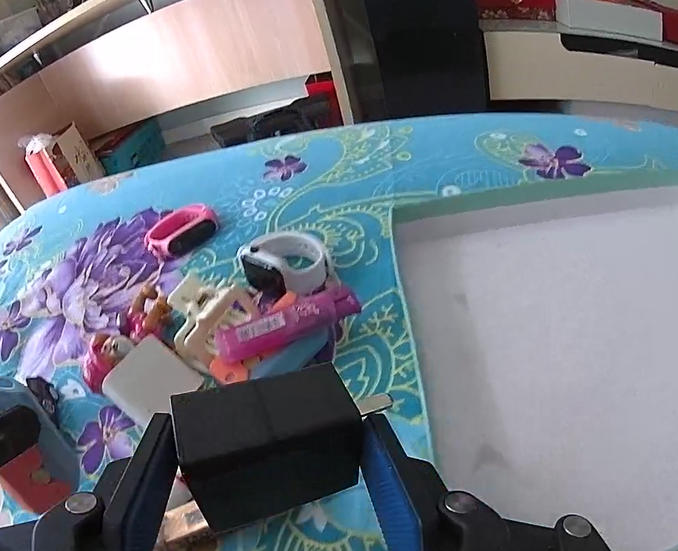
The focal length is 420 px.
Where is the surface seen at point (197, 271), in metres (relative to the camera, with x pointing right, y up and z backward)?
(-0.106, 0.004, -0.303)

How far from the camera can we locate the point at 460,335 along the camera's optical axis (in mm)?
219

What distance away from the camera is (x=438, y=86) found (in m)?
1.158

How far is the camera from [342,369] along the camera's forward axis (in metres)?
0.222

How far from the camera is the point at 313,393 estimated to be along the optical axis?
0.116 meters

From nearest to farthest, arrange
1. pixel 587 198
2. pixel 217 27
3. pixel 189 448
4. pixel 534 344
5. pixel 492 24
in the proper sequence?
pixel 189 448 < pixel 534 344 < pixel 587 198 < pixel 492 24 < pixel 217 27

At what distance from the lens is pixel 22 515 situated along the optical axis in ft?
0.539

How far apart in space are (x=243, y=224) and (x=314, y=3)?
0.725m

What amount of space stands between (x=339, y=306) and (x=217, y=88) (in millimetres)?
1412

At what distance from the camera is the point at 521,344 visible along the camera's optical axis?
0.681 ft

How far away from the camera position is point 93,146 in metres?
1.407

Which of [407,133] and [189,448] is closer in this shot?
[189,448]

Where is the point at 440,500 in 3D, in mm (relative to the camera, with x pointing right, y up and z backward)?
(23, -45, -76)

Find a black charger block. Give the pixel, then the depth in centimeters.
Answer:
[268, 437], 10.3 centimeters

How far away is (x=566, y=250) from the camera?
0.816ft

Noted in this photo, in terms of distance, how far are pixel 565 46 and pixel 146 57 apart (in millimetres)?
1420

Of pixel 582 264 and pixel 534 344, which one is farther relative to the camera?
pixel 582 264

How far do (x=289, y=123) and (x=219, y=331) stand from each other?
97.0 centimetres
